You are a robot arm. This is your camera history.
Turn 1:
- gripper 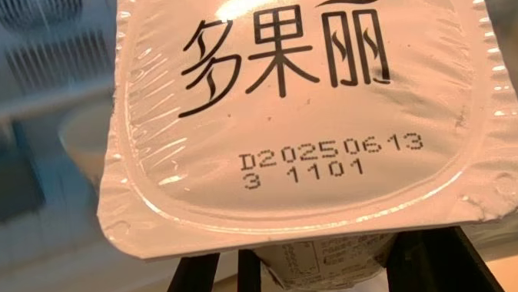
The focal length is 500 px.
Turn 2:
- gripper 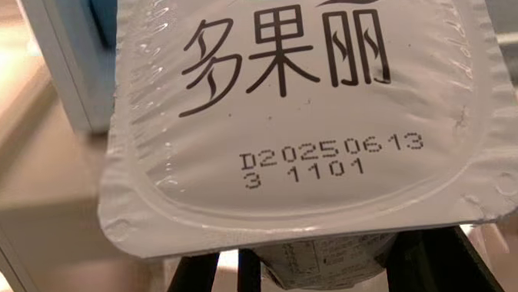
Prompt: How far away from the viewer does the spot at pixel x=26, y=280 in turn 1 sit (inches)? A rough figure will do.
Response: 18 inches

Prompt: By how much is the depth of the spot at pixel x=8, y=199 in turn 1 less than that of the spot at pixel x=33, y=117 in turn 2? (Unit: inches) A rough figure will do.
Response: 7 inches

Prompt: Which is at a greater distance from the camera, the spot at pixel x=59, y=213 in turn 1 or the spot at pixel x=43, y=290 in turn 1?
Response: the spot at pixel x=59, y=213 in turn 1

